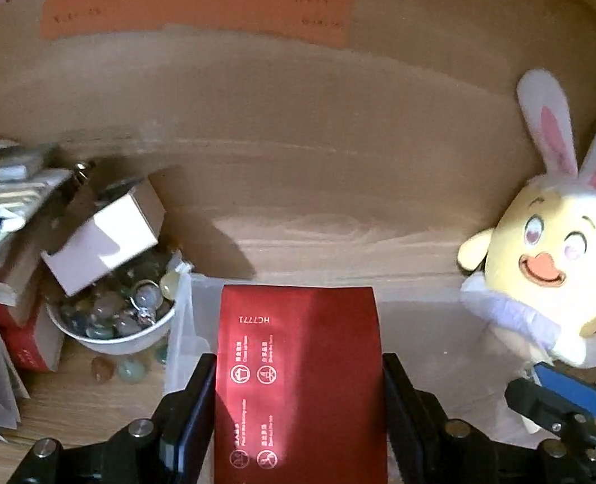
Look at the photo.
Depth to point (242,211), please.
276 mm
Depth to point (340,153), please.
263 mm
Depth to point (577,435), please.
93 mm
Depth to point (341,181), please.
279 mm
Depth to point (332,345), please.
107 mm
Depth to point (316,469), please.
82 mm
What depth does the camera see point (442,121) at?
261 mm
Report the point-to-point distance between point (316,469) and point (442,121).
271 mm
